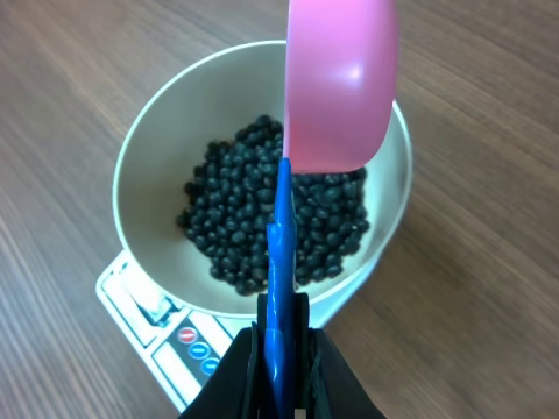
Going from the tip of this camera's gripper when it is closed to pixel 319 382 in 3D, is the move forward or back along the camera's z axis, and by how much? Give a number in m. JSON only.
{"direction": "back", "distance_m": 0.026}

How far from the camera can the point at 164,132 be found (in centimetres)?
25.2

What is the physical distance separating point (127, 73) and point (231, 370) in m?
0.400

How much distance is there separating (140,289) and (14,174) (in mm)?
211

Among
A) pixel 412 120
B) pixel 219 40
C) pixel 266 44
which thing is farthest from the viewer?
pixel 219 40

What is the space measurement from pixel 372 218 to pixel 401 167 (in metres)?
0.049

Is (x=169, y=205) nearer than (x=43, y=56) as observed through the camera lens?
Yes

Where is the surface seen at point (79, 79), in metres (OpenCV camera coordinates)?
(-0.217, -0.141, 0.410)

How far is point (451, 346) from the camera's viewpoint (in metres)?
0.246

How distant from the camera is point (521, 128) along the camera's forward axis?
28.5 cm

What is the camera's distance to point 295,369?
0.079 m

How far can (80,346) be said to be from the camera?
30.4 cm

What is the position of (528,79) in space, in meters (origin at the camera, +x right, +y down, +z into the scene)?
(0.200, -0.104, 0.298)

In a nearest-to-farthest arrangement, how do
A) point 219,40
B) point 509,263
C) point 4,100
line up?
1. point 509,263
2. point 219,40
3. point 4,100

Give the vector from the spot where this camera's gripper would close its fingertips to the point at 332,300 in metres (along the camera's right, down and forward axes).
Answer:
(0.034, 0.026, 0.155)

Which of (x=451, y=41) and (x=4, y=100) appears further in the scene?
(x=4, y=100)

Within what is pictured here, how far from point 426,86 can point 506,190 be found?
0.108 metres

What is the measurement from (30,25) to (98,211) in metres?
0.292

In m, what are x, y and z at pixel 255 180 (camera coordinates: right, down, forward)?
(-0.016, -0.019, 0.250)

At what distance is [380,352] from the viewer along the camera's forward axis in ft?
0.835

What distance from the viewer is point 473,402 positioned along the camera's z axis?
0.765 ft

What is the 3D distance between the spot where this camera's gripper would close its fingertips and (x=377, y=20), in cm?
9.3

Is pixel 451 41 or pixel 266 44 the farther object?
pixel 451 41

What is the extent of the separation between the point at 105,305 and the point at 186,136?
146 millimetres

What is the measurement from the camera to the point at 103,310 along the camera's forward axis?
1.018 feet

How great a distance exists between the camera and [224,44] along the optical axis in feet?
1.250

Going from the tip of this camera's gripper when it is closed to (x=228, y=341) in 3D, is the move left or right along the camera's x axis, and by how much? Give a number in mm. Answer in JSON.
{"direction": "left", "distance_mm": 35}
